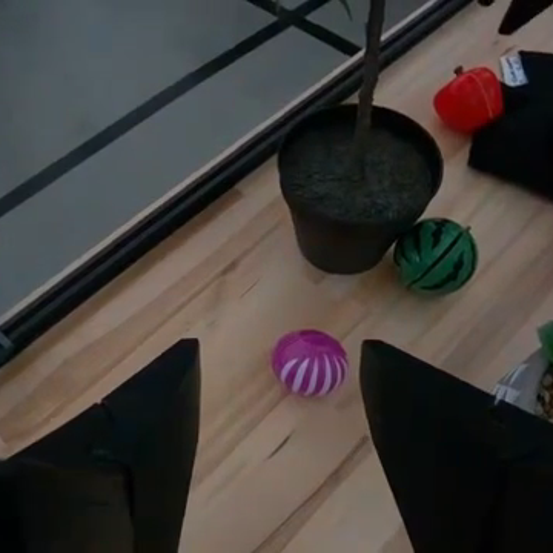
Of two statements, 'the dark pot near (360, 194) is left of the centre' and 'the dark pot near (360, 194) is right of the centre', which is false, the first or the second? the first
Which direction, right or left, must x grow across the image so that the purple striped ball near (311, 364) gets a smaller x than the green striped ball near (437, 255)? right
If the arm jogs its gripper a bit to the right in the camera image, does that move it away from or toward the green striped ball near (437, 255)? toward
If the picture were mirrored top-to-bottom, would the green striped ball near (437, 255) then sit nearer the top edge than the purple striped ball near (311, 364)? no
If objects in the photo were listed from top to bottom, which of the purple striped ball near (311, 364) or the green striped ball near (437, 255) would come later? the purple striped ball
